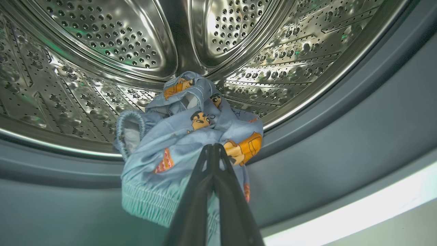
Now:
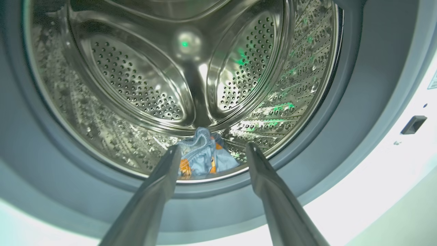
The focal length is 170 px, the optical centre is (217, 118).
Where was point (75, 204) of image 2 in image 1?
out of view
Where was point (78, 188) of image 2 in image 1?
out of view
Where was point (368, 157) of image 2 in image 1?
out of view
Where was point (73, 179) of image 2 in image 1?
out of view
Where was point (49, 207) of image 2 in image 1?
out of view
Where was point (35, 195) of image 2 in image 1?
out of view
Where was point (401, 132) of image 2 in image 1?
out of view
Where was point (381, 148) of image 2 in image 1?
out of view
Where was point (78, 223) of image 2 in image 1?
out of view
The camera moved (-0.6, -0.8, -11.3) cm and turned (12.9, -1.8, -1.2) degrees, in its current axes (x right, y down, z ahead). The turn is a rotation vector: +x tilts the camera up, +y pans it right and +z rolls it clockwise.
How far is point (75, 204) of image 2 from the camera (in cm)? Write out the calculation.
Same point in image 1: out of view, so can't triangulate
Estimated depth ≈ 13.9 cm
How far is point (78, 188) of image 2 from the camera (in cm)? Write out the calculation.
Same point in image 1: out of view, so can't triangulate
Estimated depth ≈ 15.0 cm
